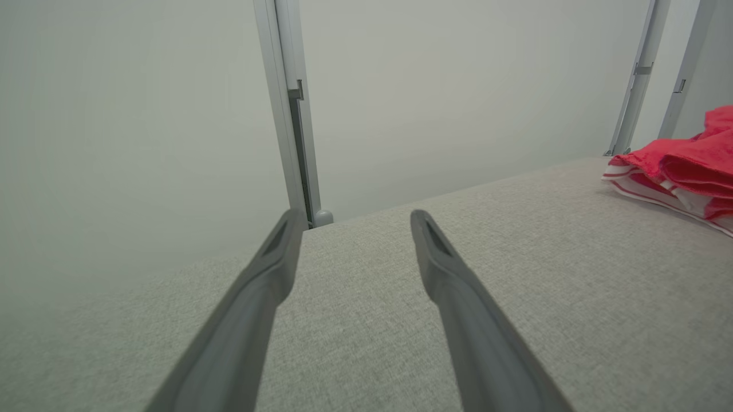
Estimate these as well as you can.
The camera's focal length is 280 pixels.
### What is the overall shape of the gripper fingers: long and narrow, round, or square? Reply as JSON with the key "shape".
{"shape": "long and narrow"}

### Find which of the surface at <349, 52> and the surface at <611, 36> lies farther from the camera. Answer in a sentence.
Between the surface at <349, 52> and the surface at <611, 36>, the greater distance from the camera belongs to the surface at <611, 36>.

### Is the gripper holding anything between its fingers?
No, there is nothing between its fingers.

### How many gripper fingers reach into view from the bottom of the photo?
Two fingers

